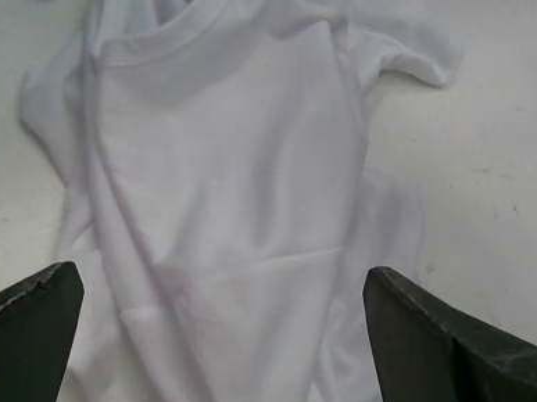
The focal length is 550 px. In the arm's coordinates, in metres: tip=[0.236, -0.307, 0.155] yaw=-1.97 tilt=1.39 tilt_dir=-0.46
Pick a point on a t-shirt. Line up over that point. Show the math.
T-shirt: at (199, 121)
Where the gripper would land: (146, 366)
Offset right in the picture ≈ 0.015 m
Offset up in the picture ≈ 0.130 m
Picture right, in the arm's axes = (cos(yaw), sin(yaw)) = (cos(-1.97), sin(-1.97)) = (-0.389, -0.921)
Picture up, in the arm's axes = (-sin(yaw), cos(yaw)) = (0.921, -0.389)
Move = offset right · picture right + offset up · picture up = 0.015 · (-0.389, -0.921) + 0.130 · (0.921, -0.389) = (0.114, -0.064) m
Goal = tip + move = (0.236, -0.307) + (0.114, -0.064) = (0.350, -0.371) m
Distance to move = √(0.114² + (-0.064)²) = 0.131 m
Already lined up (within 0.02 m)? 0.131 ≥ 0.02, so no
